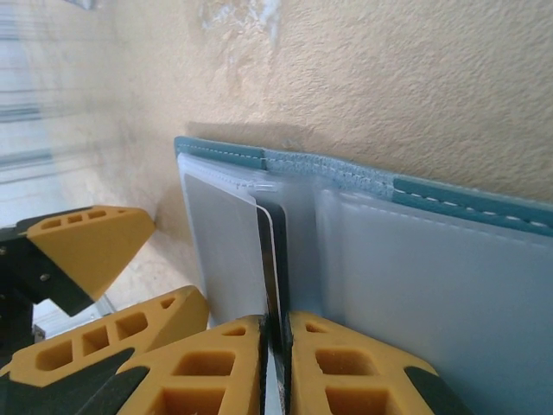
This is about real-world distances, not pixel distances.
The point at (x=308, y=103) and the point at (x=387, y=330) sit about 2.3 in from each other.
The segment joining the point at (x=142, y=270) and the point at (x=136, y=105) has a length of 5.5 in.
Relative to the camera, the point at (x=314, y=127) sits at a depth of 3.4 in.
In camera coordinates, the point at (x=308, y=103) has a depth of 3.4 in.
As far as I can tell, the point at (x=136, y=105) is 7.1 in from the camera.
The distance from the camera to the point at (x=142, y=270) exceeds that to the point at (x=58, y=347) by 6.2 in.
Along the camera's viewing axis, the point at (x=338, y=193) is 3.2 in out.
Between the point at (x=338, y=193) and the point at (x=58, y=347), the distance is 4.1 in.
